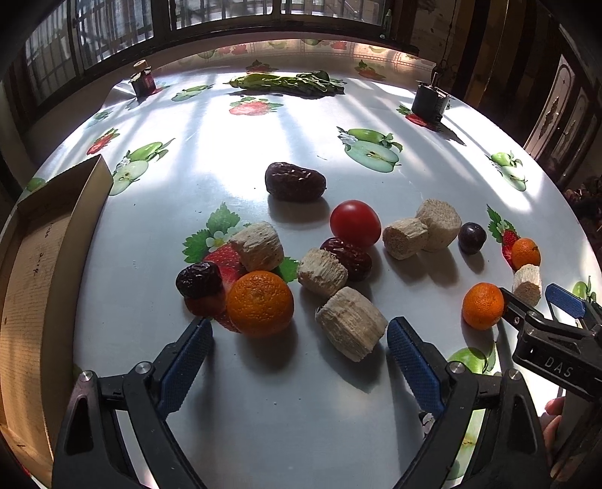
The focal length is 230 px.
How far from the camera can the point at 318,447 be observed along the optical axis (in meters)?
0.09

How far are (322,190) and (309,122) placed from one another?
0.454 ft

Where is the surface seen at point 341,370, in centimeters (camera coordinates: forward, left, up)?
(10.8, -2.1, -6.1)

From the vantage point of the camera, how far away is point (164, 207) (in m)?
0.16

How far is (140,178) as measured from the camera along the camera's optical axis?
0.18 meters

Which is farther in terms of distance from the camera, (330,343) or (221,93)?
(221,93)

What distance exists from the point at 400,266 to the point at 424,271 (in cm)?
1.9

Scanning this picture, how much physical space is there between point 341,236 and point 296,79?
316 millimetres

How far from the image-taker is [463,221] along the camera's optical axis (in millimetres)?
172

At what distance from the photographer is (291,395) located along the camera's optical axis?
10.0 centimetres

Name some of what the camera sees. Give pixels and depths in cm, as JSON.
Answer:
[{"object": "pale ridged cylinder", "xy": [350, 328], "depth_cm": 9.7}, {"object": "dark red date", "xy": [348, 257], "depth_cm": 12.3}, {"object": "table", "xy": [233, 150], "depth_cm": 20.5}]

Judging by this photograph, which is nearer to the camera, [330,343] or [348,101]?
[330,343]

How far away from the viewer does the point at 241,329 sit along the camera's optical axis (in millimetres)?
102

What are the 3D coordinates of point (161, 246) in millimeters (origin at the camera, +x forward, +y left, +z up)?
(143, 98, 5)

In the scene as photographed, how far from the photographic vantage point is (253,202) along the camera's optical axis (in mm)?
166

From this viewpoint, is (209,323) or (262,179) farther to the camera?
(262,179)

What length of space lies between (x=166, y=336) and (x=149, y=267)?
0.05 meters

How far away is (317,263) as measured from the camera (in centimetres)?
11.3
